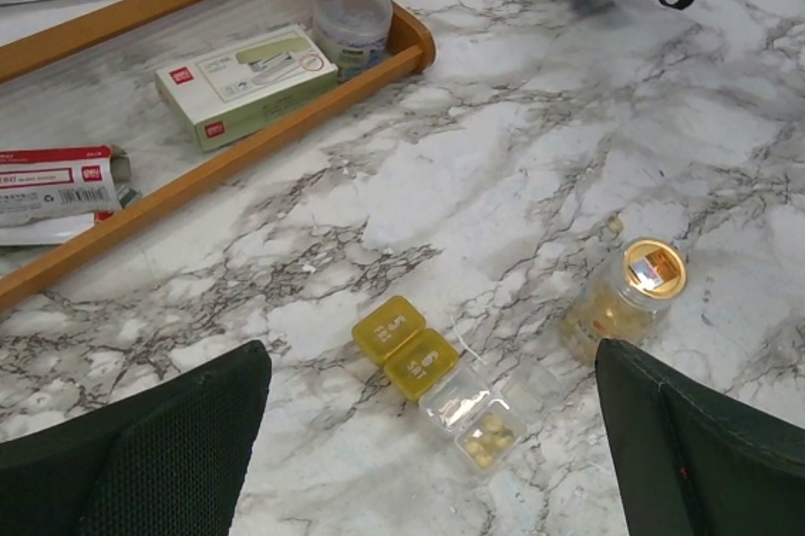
Compared with the jaws, the jar at (627, 296) is off to the right.
The gripper's remaining advance to be level with the round gold-topped cap at (652, 265) is 12 centimetres.
Relative to the jaws, the side-to-side position of the round gold-topped cap at (652, 265) is 11 centimetres to the right.
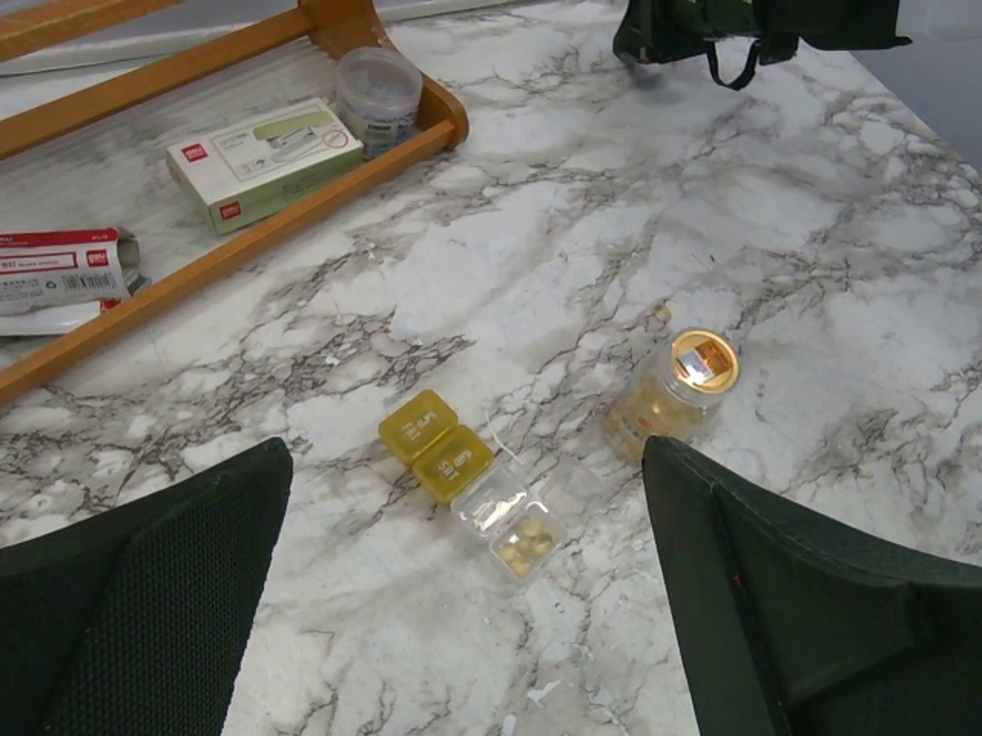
Compared with the jaws, the round gold-topped cap at (703, 359) is off to the right.
The gripper's remaining advance to be level with the jar at (677, 390) is 11 centimetres.
Relative to the jaws, the side-to-side position of the jar at (677, 390) is 10 centimetres to the right.
